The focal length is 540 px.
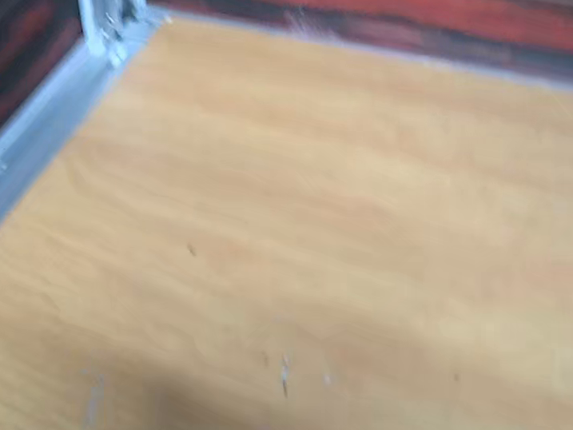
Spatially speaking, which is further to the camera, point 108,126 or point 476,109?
point 476,109

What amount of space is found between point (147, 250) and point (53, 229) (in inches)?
2.31

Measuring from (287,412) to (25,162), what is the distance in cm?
21.4

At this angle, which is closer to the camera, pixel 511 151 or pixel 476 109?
pixel 511 151

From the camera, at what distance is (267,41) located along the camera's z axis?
429 mm

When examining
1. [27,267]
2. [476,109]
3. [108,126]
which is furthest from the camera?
[476,109]

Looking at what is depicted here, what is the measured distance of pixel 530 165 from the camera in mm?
358

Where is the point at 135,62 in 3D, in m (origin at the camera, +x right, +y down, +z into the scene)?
(-0.116, -0.109, 0.396)

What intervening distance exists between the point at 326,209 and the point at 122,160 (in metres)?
0.127

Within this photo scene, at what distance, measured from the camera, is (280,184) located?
32.4cm

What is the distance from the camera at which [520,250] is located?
0.311 metres

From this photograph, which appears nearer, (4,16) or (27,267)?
(27,267)

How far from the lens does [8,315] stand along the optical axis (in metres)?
0.244

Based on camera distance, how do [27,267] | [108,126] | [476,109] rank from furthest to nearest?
[476,109] → [108,126] → [27,267]

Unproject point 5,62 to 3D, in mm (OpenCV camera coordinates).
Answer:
(-214, -110, 375)

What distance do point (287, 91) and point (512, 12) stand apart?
0.489ft

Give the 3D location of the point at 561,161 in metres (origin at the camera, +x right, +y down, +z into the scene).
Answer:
(0.154, -0.029, 0.364)

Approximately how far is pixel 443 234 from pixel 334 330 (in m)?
0.086

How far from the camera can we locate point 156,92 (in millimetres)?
375

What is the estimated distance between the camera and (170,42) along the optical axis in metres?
0.418

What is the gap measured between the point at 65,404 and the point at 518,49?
36.1 cm

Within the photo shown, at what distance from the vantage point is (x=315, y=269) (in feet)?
0.936

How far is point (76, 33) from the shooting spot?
429mm
